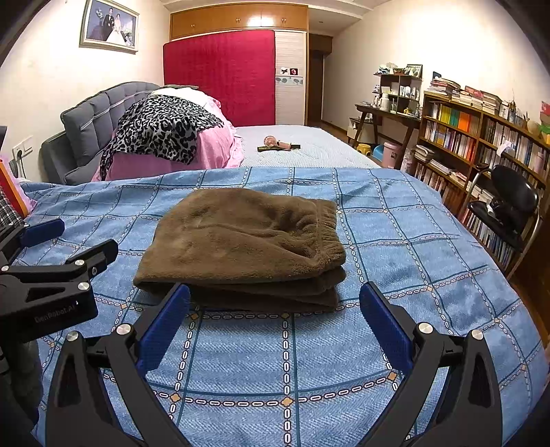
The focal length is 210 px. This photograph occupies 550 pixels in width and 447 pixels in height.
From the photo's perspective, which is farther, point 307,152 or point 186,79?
point 186,79

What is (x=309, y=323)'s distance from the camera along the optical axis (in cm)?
26.3

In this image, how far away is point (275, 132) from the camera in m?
2.001

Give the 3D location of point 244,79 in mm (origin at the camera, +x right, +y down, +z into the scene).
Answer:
(-419, -2215, 2638)

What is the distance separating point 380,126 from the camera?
2.792m

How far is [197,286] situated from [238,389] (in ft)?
0.508

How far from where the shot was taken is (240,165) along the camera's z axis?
1.231m

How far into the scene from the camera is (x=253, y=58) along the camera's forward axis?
8.039ft

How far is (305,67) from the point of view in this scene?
290.2 cm

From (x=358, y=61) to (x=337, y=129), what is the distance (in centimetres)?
181.8

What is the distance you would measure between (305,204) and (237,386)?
29.3 centimetres

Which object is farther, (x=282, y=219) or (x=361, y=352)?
(x=282, y=219)

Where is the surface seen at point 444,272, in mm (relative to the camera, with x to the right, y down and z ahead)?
(331, 90, 301)

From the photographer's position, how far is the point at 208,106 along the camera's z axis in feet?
5.145

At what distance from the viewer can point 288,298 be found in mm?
272

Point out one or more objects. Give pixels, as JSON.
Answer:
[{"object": "black chair", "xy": [509, 206]}]

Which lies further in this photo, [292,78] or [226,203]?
[292,78]

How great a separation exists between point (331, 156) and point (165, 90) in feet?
4.907
